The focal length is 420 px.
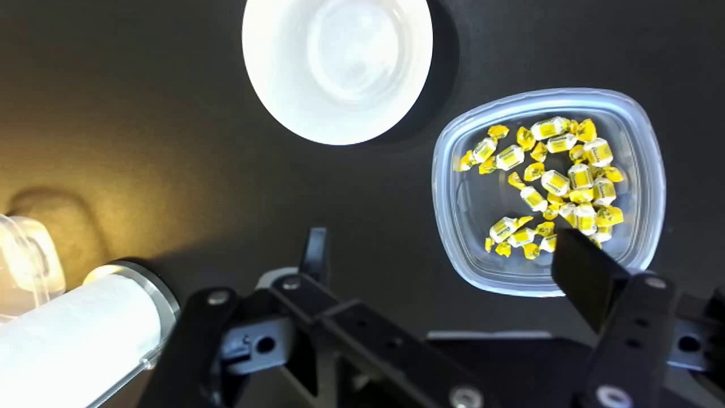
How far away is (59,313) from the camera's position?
457 mm

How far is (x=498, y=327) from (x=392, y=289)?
119 millimetres

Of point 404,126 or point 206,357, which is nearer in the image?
point 206,357

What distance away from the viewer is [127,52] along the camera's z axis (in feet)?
1.576

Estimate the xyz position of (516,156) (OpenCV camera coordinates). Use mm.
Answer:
(140, -45, 382)

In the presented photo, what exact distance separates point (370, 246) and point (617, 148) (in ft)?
0.833

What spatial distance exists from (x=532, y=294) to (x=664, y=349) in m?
0.321

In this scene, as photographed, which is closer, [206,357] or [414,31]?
[206,357]

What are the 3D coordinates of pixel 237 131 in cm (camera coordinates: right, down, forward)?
(-14.3, -8.3, 47.0)

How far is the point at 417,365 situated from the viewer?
77 mm

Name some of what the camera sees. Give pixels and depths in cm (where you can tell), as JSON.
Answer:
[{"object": "bowl", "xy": [337, 113], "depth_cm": 39.9}, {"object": "squarish clear tub", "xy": [476, 199]}, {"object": "candies", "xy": [580, 175], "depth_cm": 36.9}]

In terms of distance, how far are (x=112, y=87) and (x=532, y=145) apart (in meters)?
0.479

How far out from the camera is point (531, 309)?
0.427m

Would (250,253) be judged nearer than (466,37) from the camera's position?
No

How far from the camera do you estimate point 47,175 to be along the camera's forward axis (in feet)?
1.866

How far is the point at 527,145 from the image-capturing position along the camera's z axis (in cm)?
37.7

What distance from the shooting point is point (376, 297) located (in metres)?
0.478

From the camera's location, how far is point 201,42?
450 millimetres
